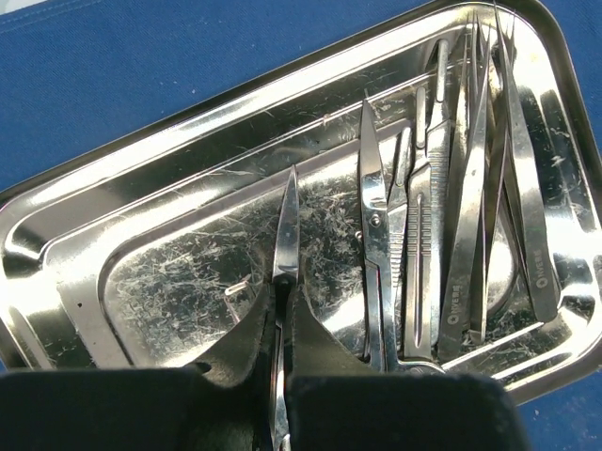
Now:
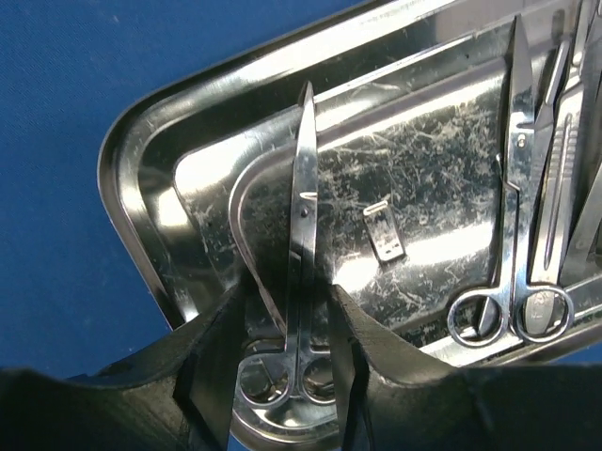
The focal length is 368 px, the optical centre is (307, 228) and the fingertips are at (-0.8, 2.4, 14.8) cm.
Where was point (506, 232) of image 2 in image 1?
[371, 308]
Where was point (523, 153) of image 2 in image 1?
[378, 231]
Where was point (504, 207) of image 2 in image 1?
[367, 283]
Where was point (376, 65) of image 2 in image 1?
[227, 154]
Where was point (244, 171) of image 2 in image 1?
[108, 255]
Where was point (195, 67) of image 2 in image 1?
[53, 161]
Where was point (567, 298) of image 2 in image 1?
[444, 374]
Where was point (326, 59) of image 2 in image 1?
[175, 151]
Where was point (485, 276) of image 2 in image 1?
[358, 352]
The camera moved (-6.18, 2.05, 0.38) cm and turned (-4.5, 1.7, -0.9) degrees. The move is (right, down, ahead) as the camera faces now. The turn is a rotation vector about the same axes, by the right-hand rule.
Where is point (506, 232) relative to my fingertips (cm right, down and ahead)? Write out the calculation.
Match in image 1: (371, 308)
Lens distortion: small
Without the rotation = (371, 308) rotated by (4.5, -1.7, 0.9) degrees = (358, 279)
Disparity in x = 358 - 506 = -148 px
Pixels from centre = 358 - 307 = 51 px
Depth = (focal length * move right - pixels from centre * move ahead) / disparity = (368 * (-6.18) - 51 * 0.38) / (-148) = (-2274.24 - 19.38) / (-148) = -2293.62 / (-148) = 15.5 cm
Right of the camera = (x - centre x) * depth / focal length = (506 - 307) * 15.5 / 368 = 8.4 cm
Down from the camera = (y - centre y) * depth / focal length = (232 - 228) * 15.5 / 368 = 0.2 cm
Offset = (right, down, depth) - fingertips = (8.4, 0.2, 15.5) - (-0.8, 2.4, 14.8) = (9.2, -2.2, 0.7) cm
Between the fingers? no
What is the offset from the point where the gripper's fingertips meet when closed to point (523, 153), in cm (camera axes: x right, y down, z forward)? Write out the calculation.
Match in image 1: (378, 231)
Lens distortion: small
Without the rotation = (378, 231) rotated by (4.5, -1.7, 0.9) degrees = (367, 203)
Disparity in x = 367 - 523 = -156 px
Pixels from centre = 367 - 307 = 60 px
Depth = (focal length * move right - pixels from centre * move ahead) / disparity = (368 * (-6.18) - 60 * 0.38) / (-156) = (-2274.24 - 22.8) / (-156) = -2297.04 / (-156) = 14.7 cm
Right of the camera: about 8.8 cm
Down from the camera: about -3.0 cm
Offset = (right, down, depth) - fingertips = (8.8, -3.0, 14.7) - (-0.8, 2.4, 14.8) = (9.6, -5.4, -0.1) cm
Between the fingers? no
